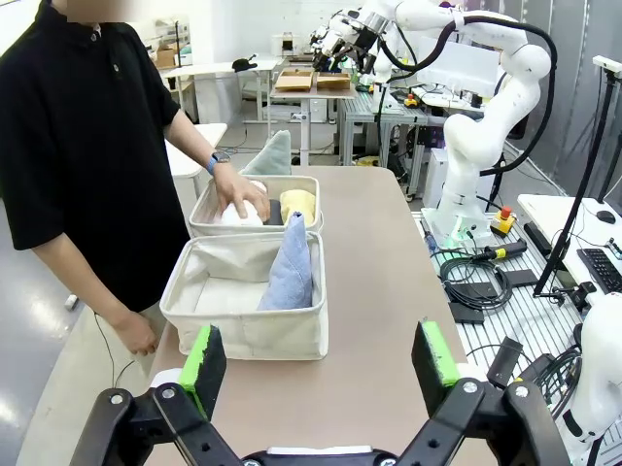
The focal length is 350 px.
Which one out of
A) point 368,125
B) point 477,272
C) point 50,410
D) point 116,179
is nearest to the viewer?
point 116,179

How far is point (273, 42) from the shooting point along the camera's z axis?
376.5 centimetres

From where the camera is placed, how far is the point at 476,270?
1014mm

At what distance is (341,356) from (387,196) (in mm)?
606

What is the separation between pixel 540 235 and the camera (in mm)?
1125

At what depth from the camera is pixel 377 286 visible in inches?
30.13

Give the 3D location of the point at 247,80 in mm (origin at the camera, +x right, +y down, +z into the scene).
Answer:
(-865, -2181, 4498)

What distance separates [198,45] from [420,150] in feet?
8.318

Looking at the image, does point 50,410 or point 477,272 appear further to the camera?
point 50,410

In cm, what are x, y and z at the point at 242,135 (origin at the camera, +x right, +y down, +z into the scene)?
(-80.7, -122.4, 405.2)

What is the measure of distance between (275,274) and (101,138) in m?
0.409

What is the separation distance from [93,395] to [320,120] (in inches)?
152.79

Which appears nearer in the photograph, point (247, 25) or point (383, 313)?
point (383, 313)

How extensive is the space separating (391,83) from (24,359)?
3.258 metres

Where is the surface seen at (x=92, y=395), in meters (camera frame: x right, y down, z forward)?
(-1.025, 0.747, 1.323)

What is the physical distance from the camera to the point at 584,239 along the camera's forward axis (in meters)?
1.018

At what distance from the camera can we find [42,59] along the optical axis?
39.8 centimetres

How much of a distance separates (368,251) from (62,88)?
751 mm

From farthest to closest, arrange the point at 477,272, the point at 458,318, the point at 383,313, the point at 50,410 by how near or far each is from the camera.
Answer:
the point at 50,410
the point at 477,272
the point at 458,318
the point at 383,313

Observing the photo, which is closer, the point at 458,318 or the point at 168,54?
the point at 458,318

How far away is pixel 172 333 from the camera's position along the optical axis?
642 mm

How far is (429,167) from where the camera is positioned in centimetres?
256.7

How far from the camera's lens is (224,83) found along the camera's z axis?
3940mm
